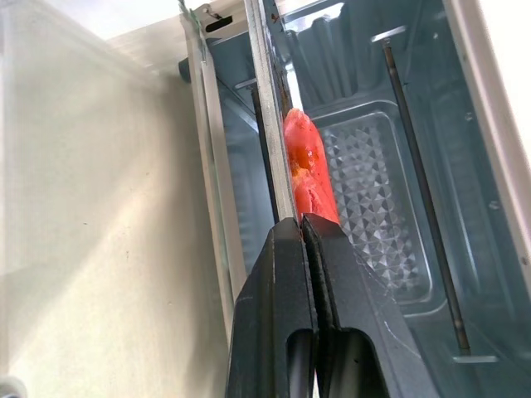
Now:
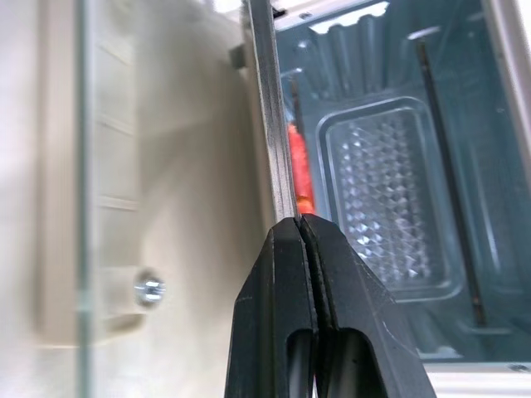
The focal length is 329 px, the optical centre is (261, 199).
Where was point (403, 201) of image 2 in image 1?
[381, 211]
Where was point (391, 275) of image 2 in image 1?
hidden
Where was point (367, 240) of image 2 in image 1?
hidden
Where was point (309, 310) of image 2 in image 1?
on the gripper
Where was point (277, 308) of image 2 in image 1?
on the gripper
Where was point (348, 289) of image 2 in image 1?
on the gripper
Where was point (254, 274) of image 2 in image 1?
on the gripper
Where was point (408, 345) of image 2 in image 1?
on the gripper
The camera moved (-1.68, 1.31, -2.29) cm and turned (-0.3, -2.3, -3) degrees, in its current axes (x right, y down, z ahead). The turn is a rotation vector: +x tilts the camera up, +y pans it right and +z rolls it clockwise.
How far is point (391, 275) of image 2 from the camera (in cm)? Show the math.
Same point in image 1: hidden, so can't triangulate
Estimated depth ≈ 35.6 cm
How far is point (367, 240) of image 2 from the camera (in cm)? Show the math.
Same point in image 1: hidden, so can't triangulate
Estimated depth ≈ 37.0 cm
